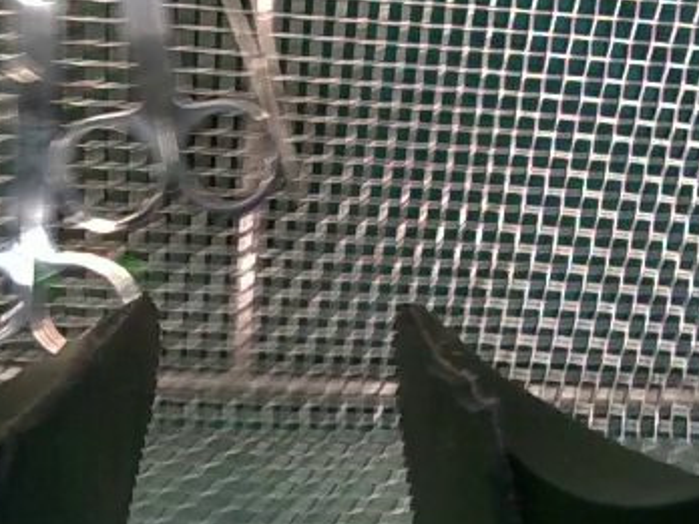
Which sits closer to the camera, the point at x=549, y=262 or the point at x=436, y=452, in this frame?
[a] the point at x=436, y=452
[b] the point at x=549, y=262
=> a
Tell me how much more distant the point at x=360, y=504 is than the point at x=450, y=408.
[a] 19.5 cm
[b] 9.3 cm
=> b
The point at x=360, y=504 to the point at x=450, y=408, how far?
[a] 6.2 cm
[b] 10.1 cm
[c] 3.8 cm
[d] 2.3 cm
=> b
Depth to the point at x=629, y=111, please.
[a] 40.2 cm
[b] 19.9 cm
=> b
